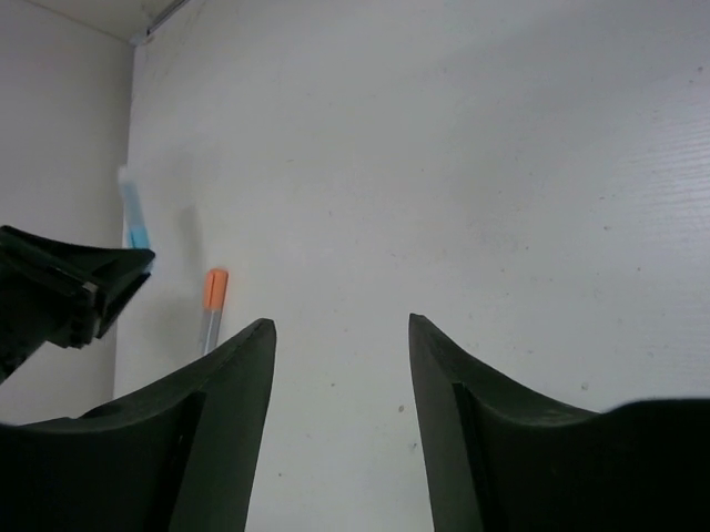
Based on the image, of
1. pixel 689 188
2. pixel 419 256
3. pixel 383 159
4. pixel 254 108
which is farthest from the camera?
pixel 254 108

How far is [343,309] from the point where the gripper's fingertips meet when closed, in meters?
0.218

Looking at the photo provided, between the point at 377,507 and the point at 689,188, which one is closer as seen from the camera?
the point at 689,188

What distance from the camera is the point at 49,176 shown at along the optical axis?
65.5cm

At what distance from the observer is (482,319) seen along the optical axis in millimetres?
287

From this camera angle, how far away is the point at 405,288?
1.075 feet

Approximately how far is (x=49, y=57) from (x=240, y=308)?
551 mm

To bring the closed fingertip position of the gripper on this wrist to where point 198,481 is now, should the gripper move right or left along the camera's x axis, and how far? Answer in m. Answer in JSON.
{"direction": "left", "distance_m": 0.022}

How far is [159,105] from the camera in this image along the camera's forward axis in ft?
2.058

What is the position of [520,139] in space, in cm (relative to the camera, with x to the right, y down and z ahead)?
(10.4, -8.3, 27.8)

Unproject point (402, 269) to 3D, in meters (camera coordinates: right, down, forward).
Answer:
(0.034, 0.000, 0.331)

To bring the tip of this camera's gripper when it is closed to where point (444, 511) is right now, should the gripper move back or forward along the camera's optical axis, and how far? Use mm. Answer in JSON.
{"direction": "back", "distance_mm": 61}

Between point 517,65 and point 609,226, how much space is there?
0.122m

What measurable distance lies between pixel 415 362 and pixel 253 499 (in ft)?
1.233

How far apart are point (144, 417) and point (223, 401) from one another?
0.022m

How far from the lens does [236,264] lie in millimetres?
469

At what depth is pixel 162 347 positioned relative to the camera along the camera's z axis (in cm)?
56.2

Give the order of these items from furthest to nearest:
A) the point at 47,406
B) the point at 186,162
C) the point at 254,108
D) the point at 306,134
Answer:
1. the point at 47,406
2. the point at 186,162
3. the point at 254,108
4. the point at 306,134

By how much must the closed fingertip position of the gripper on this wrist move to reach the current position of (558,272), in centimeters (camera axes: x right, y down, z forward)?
(12.4, -1.8, 10.9)

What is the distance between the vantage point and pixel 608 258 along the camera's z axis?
242 millimetres

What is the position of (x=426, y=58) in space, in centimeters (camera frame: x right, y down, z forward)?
(5.2, -16.0, 33.0)

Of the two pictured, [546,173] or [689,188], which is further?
[546,173]

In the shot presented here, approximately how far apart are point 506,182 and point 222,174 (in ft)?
1.104

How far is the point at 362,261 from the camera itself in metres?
0.357

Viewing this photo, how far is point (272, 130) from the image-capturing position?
446 millimetres

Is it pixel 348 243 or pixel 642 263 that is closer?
pixel 642 263

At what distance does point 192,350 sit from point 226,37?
0.377 meters
